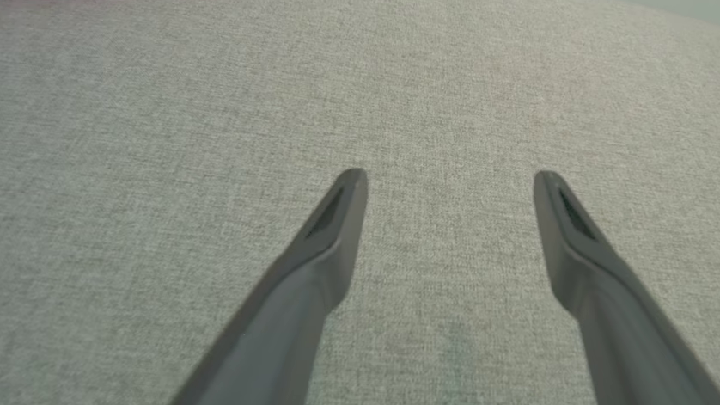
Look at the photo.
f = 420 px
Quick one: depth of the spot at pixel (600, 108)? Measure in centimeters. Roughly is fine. 22 centimeters
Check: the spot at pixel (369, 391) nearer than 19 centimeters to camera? yes
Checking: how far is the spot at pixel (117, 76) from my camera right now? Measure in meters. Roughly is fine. 0.20 meters
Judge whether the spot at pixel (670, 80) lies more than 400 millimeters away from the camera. no
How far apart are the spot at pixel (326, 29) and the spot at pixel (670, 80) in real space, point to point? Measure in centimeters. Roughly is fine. 23 centimeters
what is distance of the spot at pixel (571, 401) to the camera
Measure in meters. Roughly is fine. 0.14 meters
